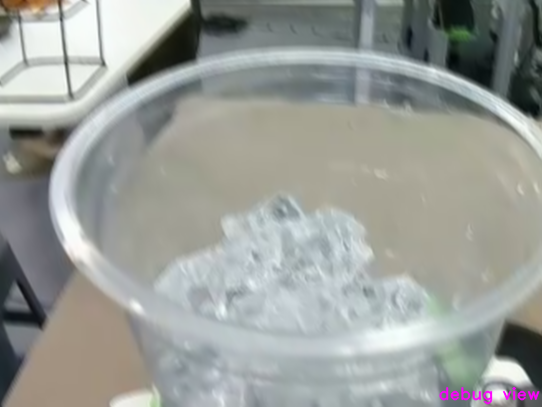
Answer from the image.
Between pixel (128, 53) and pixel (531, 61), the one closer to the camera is pixel (128, 53).
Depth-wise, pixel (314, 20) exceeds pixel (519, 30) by 1.83 m.
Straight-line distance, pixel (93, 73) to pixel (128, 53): 0.09 m.
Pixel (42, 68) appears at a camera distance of 0.85 m.
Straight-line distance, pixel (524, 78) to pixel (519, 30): 0.26 m.
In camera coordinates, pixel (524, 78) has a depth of 2.44 m.
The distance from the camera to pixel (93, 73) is 0.82 m.
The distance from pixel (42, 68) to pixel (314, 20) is 3.49 m.
